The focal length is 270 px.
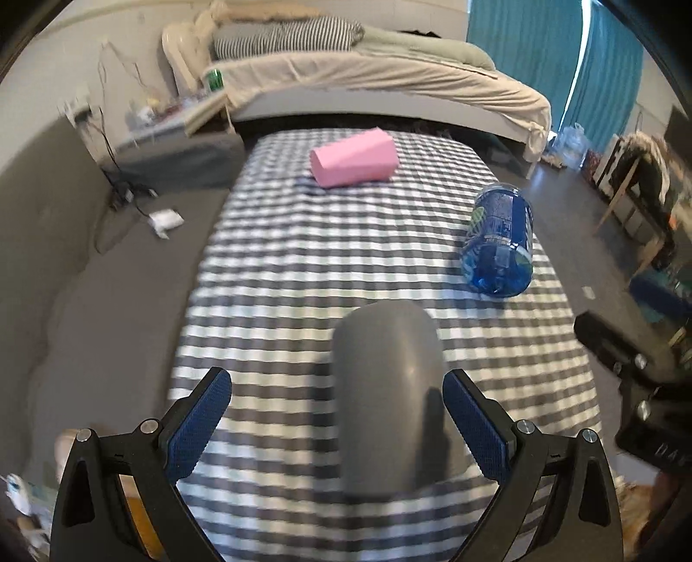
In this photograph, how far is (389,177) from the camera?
315 millimetres

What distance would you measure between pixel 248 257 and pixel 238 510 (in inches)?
8.72

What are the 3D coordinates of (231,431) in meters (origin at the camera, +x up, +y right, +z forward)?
(-0.097, -0.075, 0.163)

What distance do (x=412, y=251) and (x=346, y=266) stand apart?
69mm

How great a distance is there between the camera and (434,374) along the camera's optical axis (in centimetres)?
12.1

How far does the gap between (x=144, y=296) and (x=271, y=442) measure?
489 mm

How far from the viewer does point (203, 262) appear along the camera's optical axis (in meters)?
0.249

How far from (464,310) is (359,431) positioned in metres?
0.155

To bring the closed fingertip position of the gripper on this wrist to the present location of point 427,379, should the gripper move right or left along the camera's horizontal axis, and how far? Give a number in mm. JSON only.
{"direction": "right", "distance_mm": 44}

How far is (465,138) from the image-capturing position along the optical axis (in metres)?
1.436

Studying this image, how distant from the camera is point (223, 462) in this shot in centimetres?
14.9

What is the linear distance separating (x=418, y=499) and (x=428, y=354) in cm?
10.9

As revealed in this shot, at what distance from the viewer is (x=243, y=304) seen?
8.66 inches

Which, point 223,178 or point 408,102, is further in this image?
point 408,102

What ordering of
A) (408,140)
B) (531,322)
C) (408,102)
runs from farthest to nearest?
(408,102), (408,140), (531,322)

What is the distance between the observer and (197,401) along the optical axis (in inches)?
3.18

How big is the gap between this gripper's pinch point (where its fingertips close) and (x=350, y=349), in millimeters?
13

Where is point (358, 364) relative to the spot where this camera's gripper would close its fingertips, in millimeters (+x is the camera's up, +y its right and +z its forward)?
(0, 11, 0)

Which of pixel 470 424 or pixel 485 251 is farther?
pixel 485 251

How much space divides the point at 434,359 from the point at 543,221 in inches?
58.83

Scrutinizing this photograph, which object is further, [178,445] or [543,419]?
[543,419]

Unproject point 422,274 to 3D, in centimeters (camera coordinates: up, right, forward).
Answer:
(2.0, 8.1, 23.8)

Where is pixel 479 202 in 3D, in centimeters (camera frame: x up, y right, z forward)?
(9.4, 14.4, 22.8)

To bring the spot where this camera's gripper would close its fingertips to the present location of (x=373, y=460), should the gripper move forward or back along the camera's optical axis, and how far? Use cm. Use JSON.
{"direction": "back", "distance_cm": 2.9}

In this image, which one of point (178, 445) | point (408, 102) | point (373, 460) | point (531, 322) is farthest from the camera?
point (408, 102)

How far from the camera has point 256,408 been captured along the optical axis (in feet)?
0.568

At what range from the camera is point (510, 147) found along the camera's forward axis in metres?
1.355
